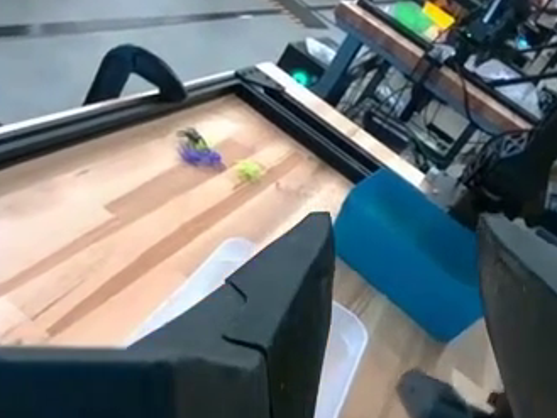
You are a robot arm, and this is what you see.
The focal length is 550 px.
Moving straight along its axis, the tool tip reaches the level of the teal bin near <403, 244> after 38.4 centimeters.
